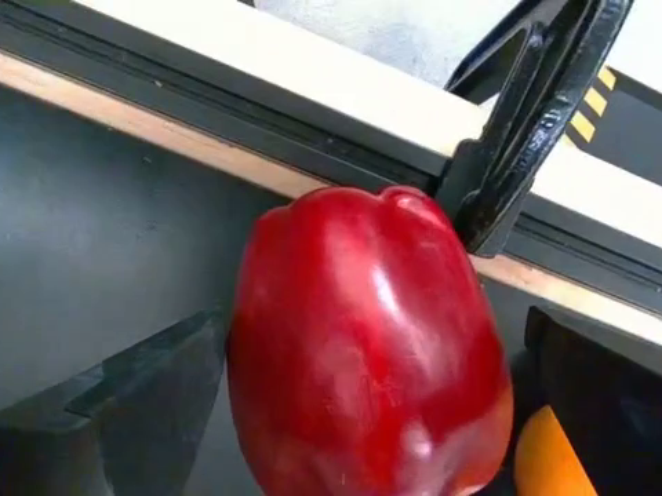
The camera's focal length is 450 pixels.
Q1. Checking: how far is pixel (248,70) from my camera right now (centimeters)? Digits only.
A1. 13.3

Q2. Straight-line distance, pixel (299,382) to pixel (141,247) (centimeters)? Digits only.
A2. 8.4

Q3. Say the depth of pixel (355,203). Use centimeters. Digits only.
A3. 10.2

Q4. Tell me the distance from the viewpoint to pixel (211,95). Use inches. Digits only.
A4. 5.3

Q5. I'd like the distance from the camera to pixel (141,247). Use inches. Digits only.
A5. 5.8

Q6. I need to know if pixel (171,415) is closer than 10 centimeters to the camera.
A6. yes

